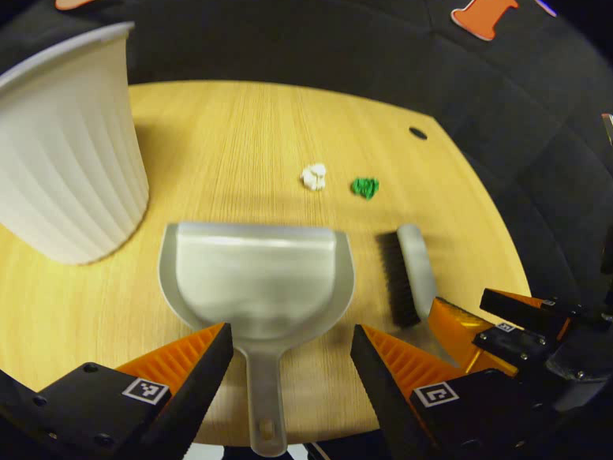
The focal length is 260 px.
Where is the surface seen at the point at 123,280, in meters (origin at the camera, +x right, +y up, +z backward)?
(-0.172, -0.055, -0.189)

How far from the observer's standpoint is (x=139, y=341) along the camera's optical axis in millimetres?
163

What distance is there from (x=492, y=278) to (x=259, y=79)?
63.7cm

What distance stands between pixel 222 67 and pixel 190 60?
75mm

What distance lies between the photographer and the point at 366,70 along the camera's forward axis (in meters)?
0.459

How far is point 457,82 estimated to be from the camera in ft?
1.507

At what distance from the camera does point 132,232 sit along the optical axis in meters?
0.215

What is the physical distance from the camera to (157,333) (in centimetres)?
17.3

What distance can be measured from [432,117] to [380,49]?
29.9 cm

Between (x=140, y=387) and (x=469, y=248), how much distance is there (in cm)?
40.5

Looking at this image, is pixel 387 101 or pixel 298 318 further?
pixel 387 101

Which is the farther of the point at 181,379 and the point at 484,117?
the point at 484,117

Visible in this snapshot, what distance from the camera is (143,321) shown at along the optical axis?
6.86 inches

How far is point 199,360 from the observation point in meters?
0.093

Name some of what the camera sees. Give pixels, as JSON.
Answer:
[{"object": "grey dustpan", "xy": [259, 278]}]

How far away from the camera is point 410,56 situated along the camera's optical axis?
1.324ft

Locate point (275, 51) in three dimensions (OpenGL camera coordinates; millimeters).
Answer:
(-55, 419, -396)

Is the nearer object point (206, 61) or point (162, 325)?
point (162, 325)
